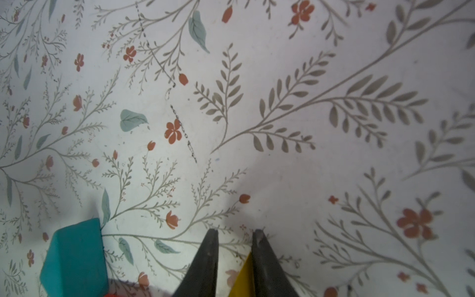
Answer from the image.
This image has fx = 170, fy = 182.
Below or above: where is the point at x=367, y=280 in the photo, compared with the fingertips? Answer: Below.
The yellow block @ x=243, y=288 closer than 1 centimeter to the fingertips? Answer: No.
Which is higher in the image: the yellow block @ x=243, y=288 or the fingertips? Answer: The fingertips.
